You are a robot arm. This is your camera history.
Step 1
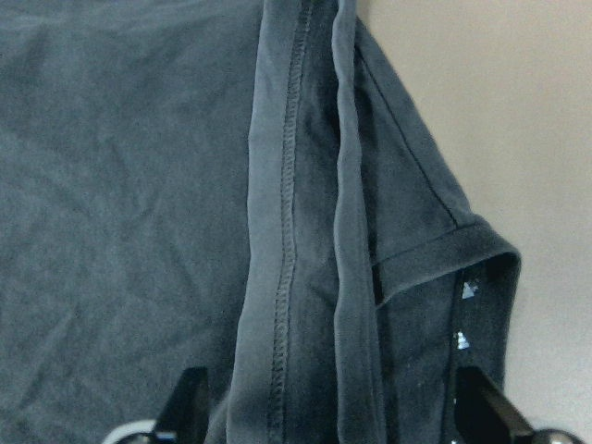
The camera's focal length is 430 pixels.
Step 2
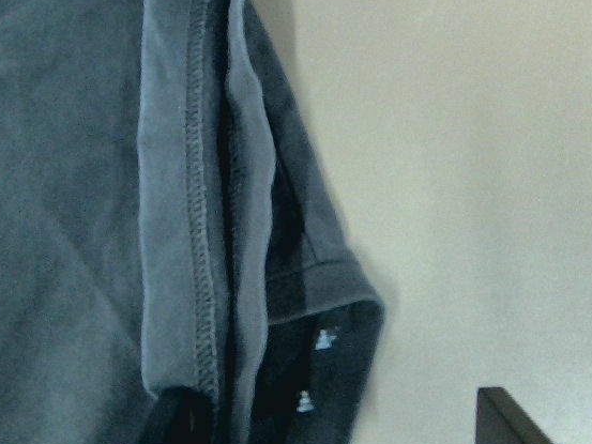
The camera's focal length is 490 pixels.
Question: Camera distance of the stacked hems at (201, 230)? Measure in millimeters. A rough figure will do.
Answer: Close to 142 millimeters.

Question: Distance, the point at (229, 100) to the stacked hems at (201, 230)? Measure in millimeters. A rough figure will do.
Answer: approx 46 millimeters

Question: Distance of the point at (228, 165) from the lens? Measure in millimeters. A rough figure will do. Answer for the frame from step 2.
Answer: Roughly 157 millimeters from the viewpoint.

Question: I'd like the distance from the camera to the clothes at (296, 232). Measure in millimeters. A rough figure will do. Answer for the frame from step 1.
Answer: The depth is 168 millimeters.

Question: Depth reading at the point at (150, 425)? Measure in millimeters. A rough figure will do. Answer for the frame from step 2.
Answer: The camera is 116 millimeters from the point at (150, 425).

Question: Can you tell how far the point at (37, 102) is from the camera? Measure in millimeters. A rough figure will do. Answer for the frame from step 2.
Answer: The point at (37, 102) sits about 168 millimeters away.

